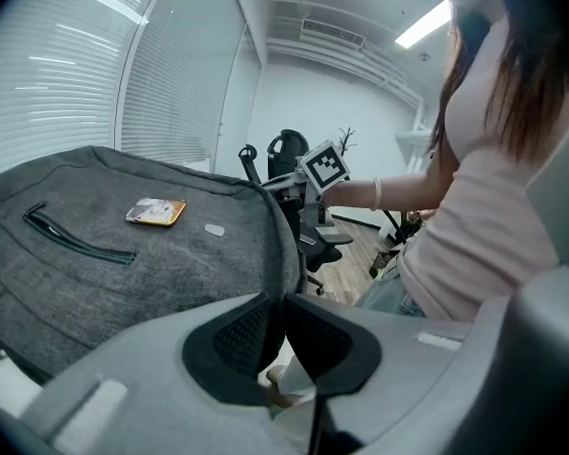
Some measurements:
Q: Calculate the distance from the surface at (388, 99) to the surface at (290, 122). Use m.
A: Around 2.0m.
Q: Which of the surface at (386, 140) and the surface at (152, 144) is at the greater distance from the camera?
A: The surface at (386, 140).
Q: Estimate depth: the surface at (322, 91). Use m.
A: Around 2.0m.
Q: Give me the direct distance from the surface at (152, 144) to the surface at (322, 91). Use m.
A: Around 2.8m.
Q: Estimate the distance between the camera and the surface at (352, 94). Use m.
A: Around 2.0m.
